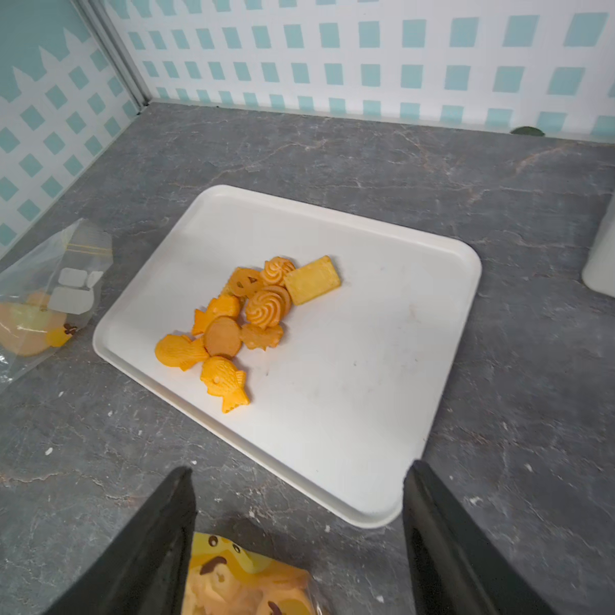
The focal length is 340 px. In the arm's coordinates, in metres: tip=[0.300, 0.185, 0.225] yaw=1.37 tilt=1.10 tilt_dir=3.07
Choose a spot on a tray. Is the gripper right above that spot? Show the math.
Tray: at (345, 391)
Spot straight below the gripper: (360, 538)
Gap right in the picture ≈ -0.003 m
Gap up in the picture ≈ 0.108 m
Picture right, in the arm's axes = (cos(yaw), sin(yaw)) = (cos(1.37), sin(1.37)) = (0.199, 0.980)
Picture up, in the arm's axes = (-sin(yaw), cos(yaw)) = (-0.980, 0.199)
Move = gap right × picture right + gap up × picture up = -0.003 × (0.199, 0.980) + 0.108 × (-0.980, 0.199) = (-0.106, 0.019) m
New position = tip + move = (0.300, 0.185) + (-0.106, 0.019) = (0.194, 0.204) m
Length of the move = √((-0.106)² + 0.019²) = 0.108 m
Lined up (within 0.02 m)? 0.108 ≥ 0.02, so no
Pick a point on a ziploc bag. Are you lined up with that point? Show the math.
Ziploc bag: at (23, 314)
Spot straight below the gripper: (360, 538)
Gap right in the picture ≈ -0.351 m
Gap up in the picture ≈ 0.193 m
Picture right, in the arm's axes = (cos(yaw), sin(yaw)) = (cos(1.37), sin(1.37)) = (0.199, 0.980)
Picture up, in the arm's axes = (-sin(yaw), cos(yaw)) = (-0.980, 0.199)
Move = gap right × picture right + gap up × picture up = -0.351 × (0.199, 0.980) + 0.193 × (-0.980, 0.199) = (-0.259, -0.306) m
New position = tip + move = (0.300, 0.185) + (-0.259, -0.306) = (0.041, -0.121) m
Length of the move = √((-0.259)² + (-0.306)²) = 0.401 m
Lined up (within 0.02 m)? 0.401 ≥ 0.02, so no
